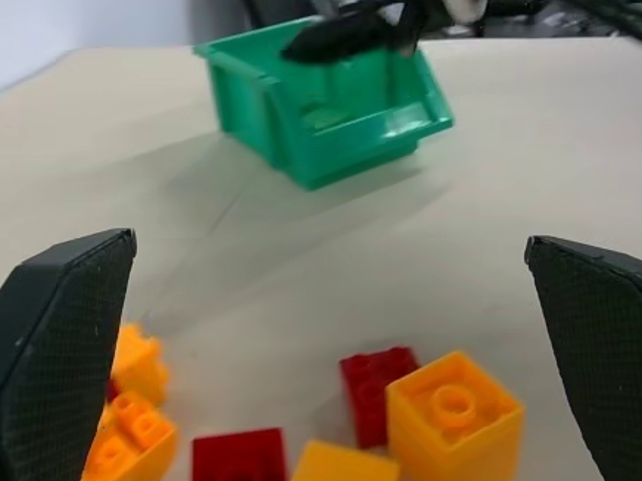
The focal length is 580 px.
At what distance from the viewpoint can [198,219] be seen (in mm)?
381

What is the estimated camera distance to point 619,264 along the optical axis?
0.080m

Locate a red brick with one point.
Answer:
(379, 384)

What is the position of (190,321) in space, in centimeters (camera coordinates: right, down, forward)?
(-6.6, 4.1, 29.1)

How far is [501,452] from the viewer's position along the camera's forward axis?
0.631 ft

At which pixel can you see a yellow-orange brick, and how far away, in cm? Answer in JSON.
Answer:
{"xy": [454, 428], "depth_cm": 18.7}

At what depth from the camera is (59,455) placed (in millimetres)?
69

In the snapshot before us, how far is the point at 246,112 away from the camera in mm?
454

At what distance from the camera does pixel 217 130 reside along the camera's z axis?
1.700 ft

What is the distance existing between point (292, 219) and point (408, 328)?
0.414 ft

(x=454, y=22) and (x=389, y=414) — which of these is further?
(x=454, y=22)

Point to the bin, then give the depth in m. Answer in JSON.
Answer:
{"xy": [329, 103], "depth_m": 0.504}

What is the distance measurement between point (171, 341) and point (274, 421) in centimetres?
7.5

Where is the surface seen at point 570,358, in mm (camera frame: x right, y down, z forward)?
(38, 18, 90)

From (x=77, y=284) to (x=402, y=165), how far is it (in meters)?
0.364

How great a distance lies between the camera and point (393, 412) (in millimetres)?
201

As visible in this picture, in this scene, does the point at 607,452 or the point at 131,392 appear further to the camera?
the point at 131,392

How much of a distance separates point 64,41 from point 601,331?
82.6 cm

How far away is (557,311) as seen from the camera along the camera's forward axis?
94 mm
